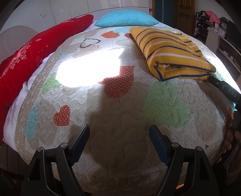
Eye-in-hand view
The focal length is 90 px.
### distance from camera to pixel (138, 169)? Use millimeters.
~93 millimeters

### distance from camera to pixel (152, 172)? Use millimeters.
~87 millimeters

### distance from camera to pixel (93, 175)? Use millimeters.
~90 millimeters

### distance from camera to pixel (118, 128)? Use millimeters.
~125 millimeters

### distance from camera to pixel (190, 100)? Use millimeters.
~134 millimeters

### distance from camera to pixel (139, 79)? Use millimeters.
~174 millimeters

